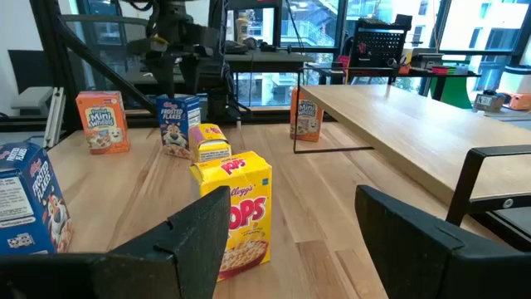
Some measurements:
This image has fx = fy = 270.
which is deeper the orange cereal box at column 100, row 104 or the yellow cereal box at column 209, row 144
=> orange cereal box
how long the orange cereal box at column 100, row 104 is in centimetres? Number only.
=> 12.7
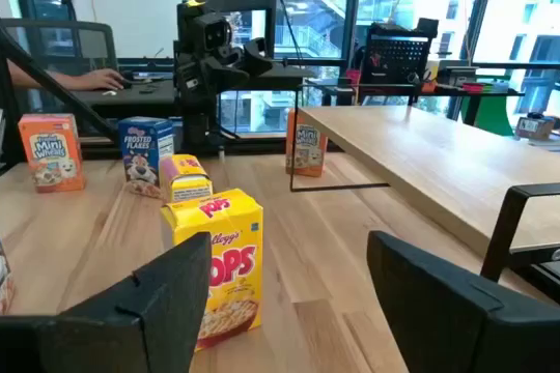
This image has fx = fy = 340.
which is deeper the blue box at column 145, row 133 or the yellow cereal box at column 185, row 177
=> blue box
